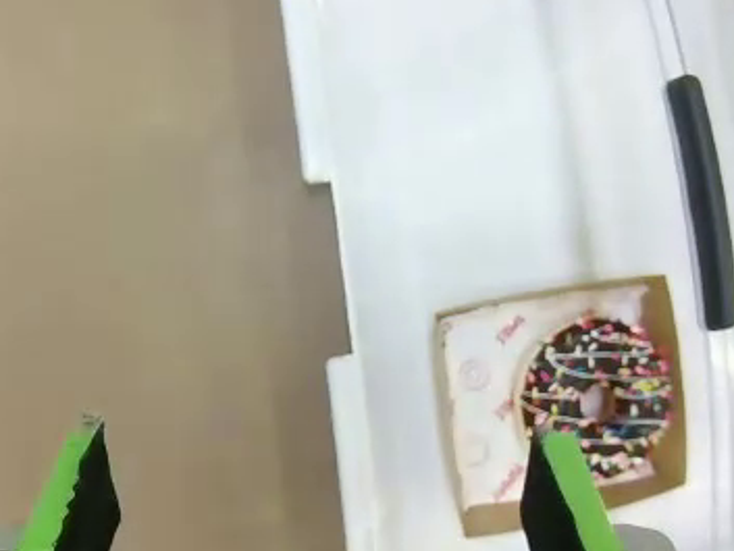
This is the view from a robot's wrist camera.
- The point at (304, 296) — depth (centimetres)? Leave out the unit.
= 43.7
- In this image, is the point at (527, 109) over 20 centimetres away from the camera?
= Yes
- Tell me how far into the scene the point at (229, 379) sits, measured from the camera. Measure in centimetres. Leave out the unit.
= 43.2
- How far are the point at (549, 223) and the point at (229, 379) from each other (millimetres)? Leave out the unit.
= 211
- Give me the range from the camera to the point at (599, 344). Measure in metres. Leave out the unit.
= 0.410
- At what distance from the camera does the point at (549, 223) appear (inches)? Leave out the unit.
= 17.6
